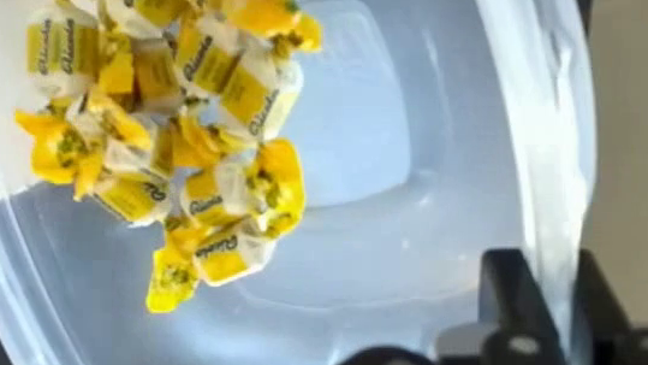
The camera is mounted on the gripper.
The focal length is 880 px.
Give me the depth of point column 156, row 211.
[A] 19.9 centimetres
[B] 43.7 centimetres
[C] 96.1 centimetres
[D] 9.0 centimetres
A
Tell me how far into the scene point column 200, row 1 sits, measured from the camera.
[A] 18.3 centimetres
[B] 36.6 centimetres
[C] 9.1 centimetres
A
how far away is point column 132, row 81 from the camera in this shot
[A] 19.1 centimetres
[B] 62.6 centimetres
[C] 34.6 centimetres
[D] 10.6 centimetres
A
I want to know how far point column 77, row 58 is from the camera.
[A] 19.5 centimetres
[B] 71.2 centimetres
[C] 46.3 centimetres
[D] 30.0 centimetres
A
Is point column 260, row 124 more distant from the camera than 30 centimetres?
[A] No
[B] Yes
A
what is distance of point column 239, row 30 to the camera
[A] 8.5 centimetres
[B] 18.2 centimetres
B
